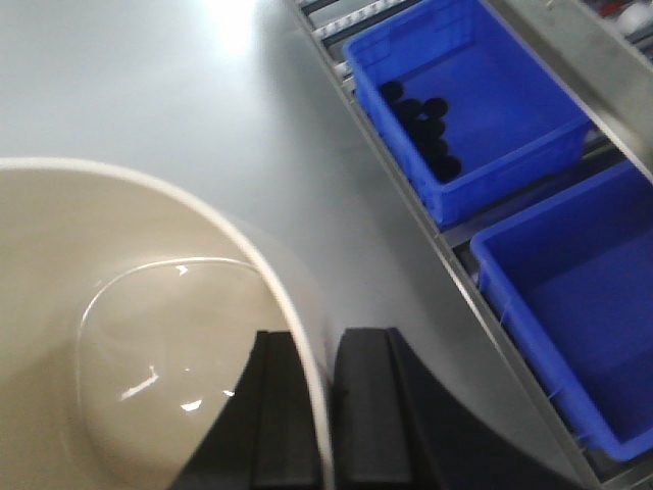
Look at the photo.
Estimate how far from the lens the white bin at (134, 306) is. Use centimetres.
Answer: 17.3 centimetres
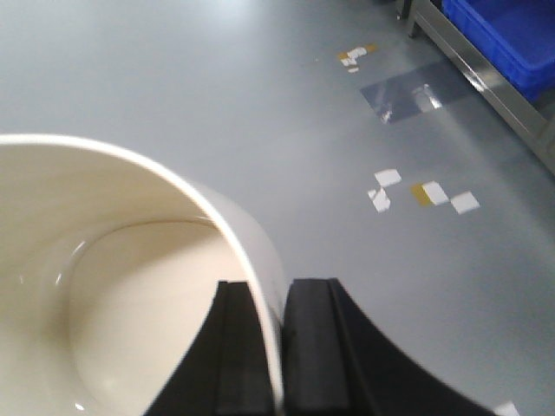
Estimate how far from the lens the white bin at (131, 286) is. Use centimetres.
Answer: 19.1 centimetres
